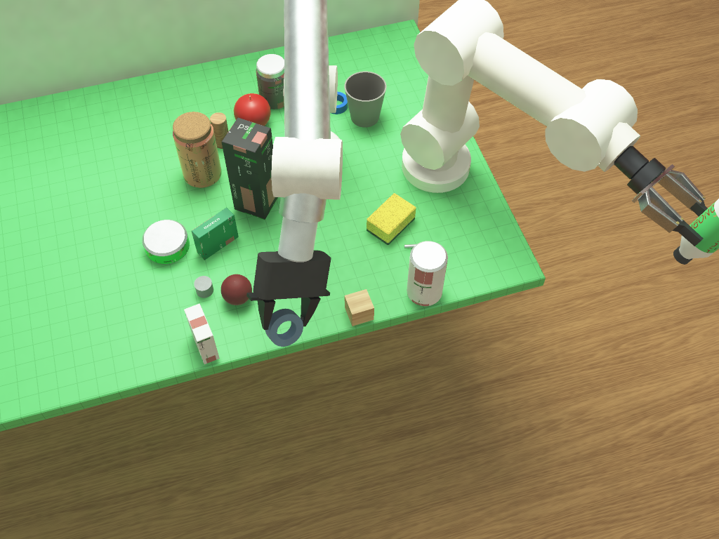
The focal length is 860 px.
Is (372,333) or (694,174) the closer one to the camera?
(372,333)

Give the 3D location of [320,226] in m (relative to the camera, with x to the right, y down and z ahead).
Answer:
(-0.076, -0.084, 1.671)

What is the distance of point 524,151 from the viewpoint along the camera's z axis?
2.640m

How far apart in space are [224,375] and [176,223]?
2.257ft

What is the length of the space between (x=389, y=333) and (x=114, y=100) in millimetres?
920

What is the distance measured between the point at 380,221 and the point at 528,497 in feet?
2.757

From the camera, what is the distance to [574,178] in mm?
2581

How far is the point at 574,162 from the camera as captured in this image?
1422 millimetres

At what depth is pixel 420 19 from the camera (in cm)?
296.9

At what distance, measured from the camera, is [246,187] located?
1610 millimetres

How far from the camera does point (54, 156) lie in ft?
5.793

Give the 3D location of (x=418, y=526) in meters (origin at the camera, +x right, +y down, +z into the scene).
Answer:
(0.139, 0.602, 2.002)

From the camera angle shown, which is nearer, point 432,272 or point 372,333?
point 432,272

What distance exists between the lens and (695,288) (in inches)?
93.20

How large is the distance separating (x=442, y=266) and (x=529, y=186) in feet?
3.845

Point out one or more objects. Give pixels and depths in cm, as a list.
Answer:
- box (250, 167): 155.3 cm
- jar (271, 79): 176.5 cm

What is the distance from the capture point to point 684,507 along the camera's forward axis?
203.0cm

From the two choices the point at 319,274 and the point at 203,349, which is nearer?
the point at 319,274
